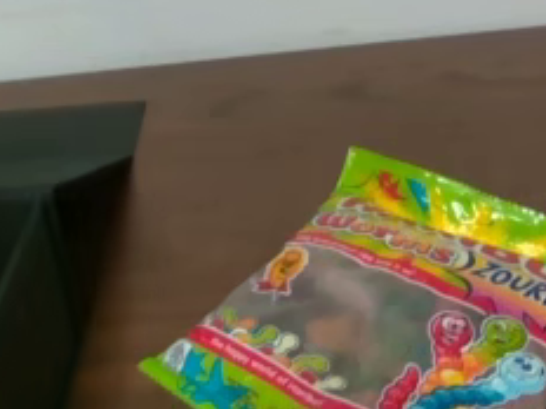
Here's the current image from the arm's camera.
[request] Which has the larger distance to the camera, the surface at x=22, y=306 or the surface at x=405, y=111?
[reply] The surface at x=405, y=111 is more distant.
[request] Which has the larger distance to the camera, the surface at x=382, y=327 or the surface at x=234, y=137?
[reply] The surface at x=234, y=137 is more distant.
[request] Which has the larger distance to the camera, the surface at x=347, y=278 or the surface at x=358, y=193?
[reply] The surface at x=358, y=193 is more distant.
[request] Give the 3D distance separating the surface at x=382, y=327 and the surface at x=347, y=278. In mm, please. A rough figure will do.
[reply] About 30 mm.
